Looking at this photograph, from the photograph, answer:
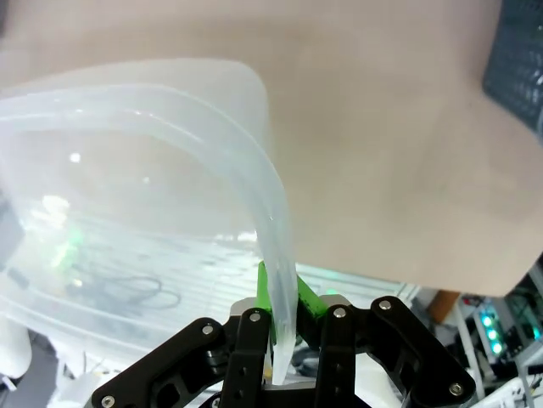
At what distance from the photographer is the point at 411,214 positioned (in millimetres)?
384

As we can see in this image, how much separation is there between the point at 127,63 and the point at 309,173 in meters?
0.253

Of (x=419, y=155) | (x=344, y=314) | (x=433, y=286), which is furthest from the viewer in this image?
(x=433, y=286)

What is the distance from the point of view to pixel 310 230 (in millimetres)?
413

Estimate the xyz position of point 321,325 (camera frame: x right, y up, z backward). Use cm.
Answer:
(1.8, -4.2, -10.7)

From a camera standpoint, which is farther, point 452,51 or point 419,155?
point 419,155

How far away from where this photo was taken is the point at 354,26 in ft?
0.868

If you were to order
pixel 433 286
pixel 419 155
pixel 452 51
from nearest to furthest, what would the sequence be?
pixel 452 51, pixel 419 155, pixel 433 286

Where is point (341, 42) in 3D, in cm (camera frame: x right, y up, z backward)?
(7.0, 17.0, -27.6)

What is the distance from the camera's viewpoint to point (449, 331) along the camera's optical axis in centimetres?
182.8

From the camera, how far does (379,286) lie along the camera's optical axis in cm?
48.7

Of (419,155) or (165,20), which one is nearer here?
(165,20)

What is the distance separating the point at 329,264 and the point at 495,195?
0.265m

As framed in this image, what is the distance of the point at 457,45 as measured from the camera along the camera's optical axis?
257mm

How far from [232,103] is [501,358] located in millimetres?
2169

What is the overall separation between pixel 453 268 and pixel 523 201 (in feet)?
0.519

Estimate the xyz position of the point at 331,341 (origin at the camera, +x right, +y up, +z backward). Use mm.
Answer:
(19, -42, -91)

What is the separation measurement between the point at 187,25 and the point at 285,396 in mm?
330

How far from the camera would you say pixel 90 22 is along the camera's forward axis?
0.270 meters

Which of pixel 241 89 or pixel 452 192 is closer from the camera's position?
pixel 241 89

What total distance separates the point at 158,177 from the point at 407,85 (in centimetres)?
29.5

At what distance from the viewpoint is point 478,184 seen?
34.7 cm

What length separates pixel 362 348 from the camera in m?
0.107
